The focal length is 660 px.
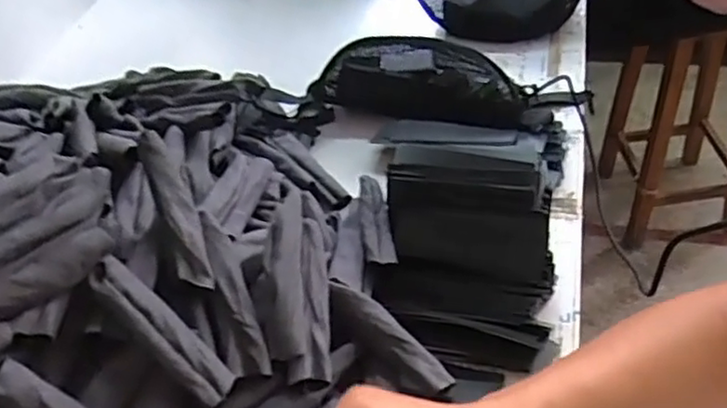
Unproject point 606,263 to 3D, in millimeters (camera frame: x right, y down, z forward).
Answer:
(614, 151, 1625)

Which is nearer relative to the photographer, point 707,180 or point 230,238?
point 230,238

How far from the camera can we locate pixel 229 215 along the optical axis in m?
0.65

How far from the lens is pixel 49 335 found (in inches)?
20.70

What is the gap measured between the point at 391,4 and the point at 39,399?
2.999ft

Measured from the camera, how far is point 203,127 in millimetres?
734

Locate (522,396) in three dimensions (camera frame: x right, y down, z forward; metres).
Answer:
(0.089, 0.107, 0.366)

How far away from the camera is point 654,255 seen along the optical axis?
5.710ft

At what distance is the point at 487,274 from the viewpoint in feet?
2.08

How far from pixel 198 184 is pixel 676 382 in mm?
486

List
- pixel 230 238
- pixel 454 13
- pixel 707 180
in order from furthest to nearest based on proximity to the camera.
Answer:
1. pixel 707 180
2. pixel 454 13
3. pixel 230 238

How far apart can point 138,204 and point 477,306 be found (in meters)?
0.33

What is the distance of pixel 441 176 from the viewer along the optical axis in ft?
2.27

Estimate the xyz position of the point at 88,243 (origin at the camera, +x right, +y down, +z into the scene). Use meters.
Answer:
(-0.210, 0.030, 0.539)

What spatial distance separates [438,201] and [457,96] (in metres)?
0.23

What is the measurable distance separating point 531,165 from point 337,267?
0.23 m

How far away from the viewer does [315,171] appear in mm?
811

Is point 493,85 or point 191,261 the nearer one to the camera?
point 191,261

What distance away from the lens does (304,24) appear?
131.4cm

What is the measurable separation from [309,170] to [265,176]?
0.06 meters

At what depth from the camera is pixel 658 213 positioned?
166.2cm

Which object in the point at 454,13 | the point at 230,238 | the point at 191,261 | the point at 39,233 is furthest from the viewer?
the point at 454,13

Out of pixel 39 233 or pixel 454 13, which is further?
pixel 454 13
